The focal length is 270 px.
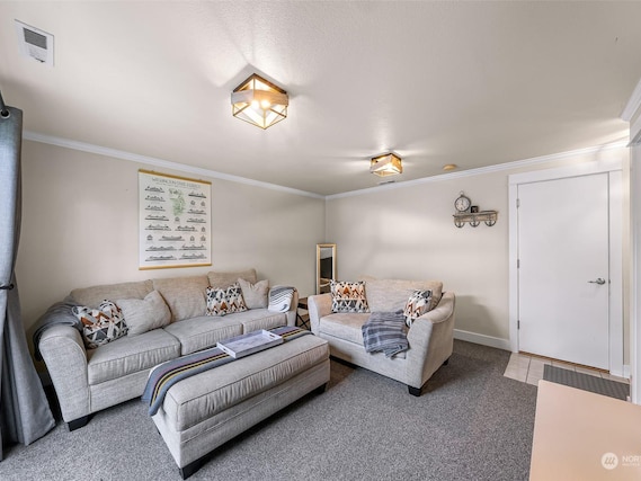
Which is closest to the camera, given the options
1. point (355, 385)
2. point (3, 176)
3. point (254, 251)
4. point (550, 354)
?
point (3, 176)

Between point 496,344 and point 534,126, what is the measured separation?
257 centimetres

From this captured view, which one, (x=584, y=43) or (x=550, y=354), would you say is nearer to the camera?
(x=584, y=43)

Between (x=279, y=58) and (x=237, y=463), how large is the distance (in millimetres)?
2365

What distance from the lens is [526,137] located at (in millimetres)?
2502

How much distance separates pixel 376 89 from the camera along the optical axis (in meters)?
1.74

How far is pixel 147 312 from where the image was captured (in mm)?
2613

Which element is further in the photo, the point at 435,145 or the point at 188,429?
the point at 435,145

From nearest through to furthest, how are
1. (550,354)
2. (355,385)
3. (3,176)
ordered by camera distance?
(3,176) < (355,385) < (550,354)

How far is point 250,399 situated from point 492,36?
252cm

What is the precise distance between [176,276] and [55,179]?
4.83 feet

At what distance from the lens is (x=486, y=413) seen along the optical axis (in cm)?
208

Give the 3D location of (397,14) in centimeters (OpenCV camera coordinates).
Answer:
(33, -99, 117)

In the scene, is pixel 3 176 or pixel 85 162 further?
pixel 85 162

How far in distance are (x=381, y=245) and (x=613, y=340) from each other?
284 cm

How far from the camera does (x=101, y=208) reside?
112 inches

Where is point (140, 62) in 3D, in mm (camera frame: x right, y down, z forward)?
(-992, -981, 1497)

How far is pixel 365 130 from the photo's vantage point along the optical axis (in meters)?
2.35

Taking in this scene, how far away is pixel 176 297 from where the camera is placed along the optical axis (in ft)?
9.91

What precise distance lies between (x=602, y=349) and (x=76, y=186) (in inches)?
220

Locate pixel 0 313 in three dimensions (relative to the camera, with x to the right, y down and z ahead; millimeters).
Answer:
(-1977, 452, 1694)

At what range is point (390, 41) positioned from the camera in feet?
4.36

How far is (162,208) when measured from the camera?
3245 mm
